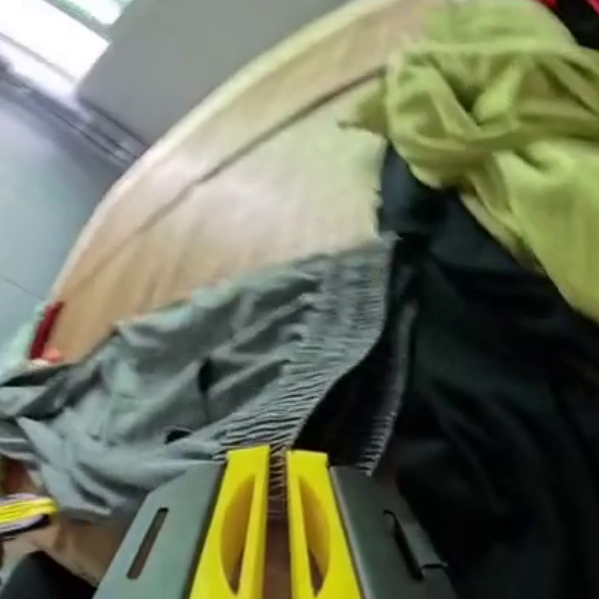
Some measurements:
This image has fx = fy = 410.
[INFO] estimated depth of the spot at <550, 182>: 0.149 meters
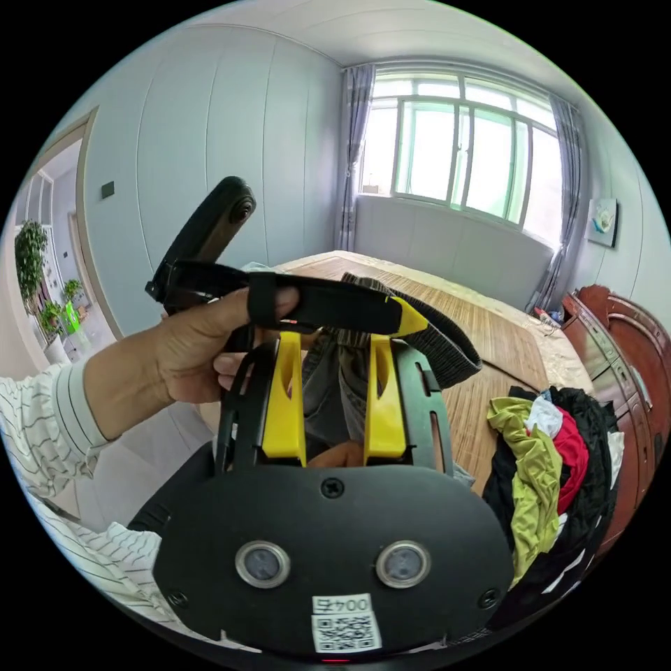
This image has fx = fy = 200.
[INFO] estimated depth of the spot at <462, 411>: 0.515 meters
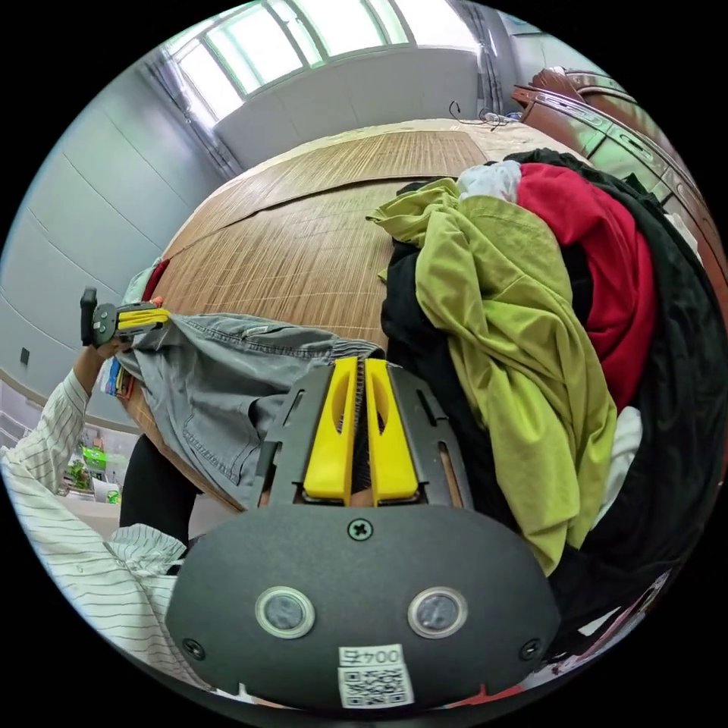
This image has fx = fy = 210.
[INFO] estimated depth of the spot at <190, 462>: 0.247 meters
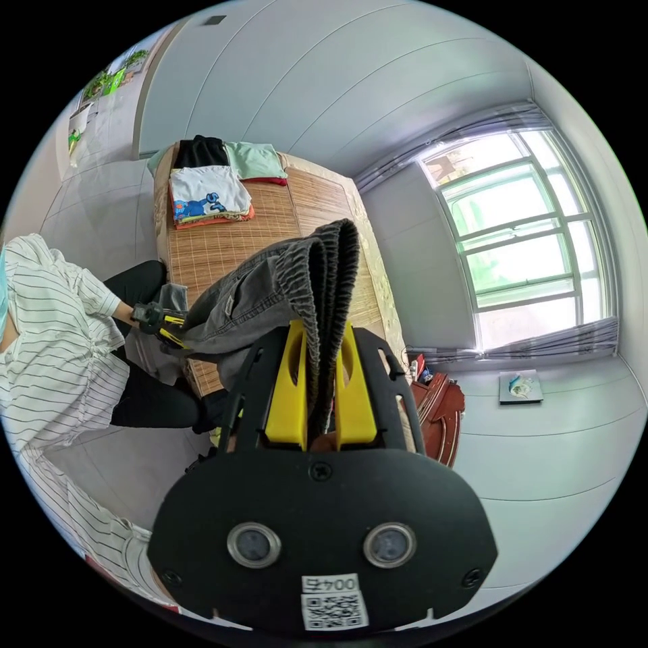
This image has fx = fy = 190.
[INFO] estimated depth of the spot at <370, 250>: 1.631 meters
